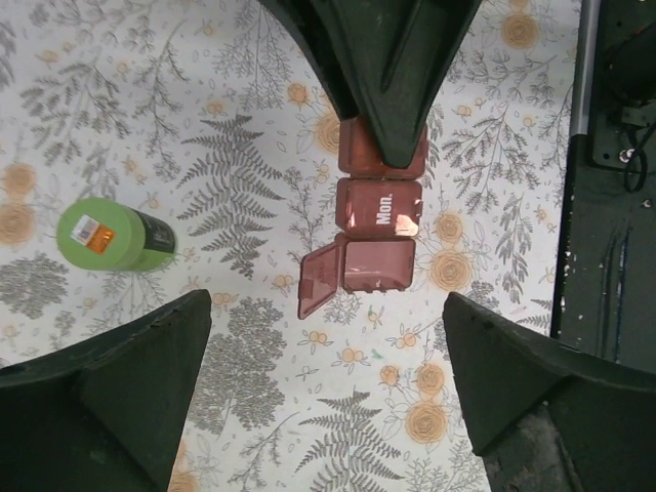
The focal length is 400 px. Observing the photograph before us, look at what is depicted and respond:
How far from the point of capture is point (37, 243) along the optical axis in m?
0.364

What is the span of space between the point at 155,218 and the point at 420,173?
9.56 inches

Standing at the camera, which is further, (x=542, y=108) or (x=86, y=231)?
(x=542, y=108)

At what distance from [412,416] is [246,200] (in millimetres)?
259

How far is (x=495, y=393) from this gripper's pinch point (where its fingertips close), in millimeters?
67

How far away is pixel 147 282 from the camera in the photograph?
36.9 centimetres

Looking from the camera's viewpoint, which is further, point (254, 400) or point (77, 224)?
point (254, 400)

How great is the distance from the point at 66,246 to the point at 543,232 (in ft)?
1.359

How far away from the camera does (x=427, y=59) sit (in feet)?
0.562

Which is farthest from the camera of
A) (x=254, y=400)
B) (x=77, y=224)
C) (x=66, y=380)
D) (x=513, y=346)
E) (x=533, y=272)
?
(x=533, y=272)

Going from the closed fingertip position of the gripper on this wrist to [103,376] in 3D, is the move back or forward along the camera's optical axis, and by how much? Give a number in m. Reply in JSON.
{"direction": "back", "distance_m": 0.070}

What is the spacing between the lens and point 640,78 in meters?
0.375

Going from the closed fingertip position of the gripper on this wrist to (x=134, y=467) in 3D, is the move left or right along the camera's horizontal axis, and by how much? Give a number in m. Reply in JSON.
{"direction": "left", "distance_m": 0.044}

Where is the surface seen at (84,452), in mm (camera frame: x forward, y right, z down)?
(74, -46, 38)

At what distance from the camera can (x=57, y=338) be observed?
0.360 meters

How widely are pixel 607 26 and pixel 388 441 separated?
47.1 centimetres

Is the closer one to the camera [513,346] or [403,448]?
[513,346]

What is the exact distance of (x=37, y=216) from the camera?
365 millimetres

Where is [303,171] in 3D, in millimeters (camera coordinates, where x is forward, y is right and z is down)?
(386, -25, -75)

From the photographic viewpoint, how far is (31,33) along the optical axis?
14.79 inches

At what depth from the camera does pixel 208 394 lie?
0.367m

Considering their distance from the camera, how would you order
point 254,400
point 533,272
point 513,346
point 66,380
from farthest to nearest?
point 533,272
point 254,400
point 513,346
point 66,380

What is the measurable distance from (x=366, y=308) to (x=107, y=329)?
241 mm

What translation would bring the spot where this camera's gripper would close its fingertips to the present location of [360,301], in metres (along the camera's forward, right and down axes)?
(0.233, 0.031, 0.030)

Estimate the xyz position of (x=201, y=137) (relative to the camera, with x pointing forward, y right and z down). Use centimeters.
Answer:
(38.1, -12.2, -10.7)

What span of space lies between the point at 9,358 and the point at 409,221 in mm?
381

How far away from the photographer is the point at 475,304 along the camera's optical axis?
128 millimetres
